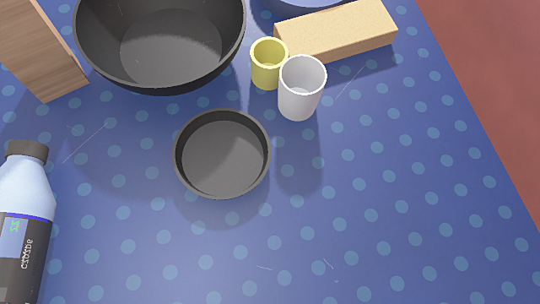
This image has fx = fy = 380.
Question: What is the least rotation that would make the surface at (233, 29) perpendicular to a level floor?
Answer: 31°

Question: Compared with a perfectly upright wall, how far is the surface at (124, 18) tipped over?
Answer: 37°

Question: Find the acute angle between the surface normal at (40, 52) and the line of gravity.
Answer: 90°

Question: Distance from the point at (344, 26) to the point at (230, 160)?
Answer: 18.2 cm

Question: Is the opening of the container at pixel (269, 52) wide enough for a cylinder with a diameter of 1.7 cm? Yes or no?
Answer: yes

